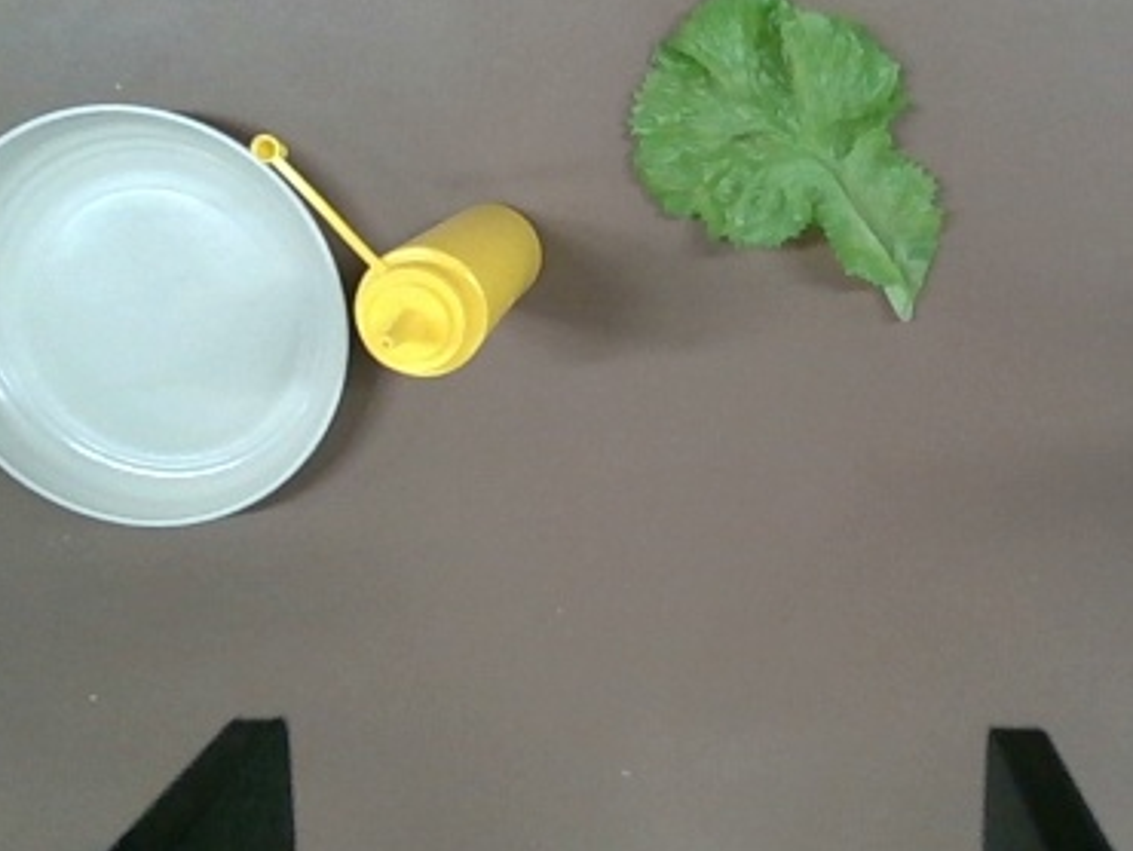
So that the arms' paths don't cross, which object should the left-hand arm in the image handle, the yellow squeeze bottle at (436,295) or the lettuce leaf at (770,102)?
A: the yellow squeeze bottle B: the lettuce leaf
A
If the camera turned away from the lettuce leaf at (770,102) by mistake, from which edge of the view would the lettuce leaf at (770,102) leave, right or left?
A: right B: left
A
